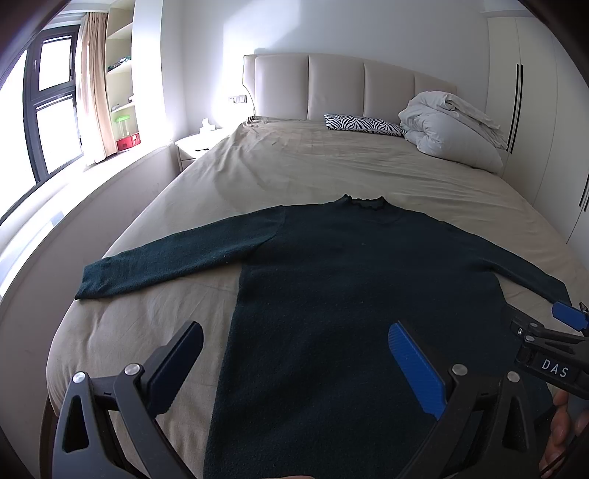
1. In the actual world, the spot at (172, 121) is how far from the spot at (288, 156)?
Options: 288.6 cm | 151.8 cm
151.8 cm
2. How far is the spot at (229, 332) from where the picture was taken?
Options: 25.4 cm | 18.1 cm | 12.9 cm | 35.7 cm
25.4 cm
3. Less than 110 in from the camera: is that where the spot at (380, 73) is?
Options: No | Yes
Yes
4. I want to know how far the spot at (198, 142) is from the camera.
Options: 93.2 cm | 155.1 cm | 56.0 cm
155.1 cm
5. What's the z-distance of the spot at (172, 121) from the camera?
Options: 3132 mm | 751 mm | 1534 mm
1534 mm
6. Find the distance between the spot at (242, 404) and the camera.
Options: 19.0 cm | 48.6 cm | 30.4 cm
19.0 cm
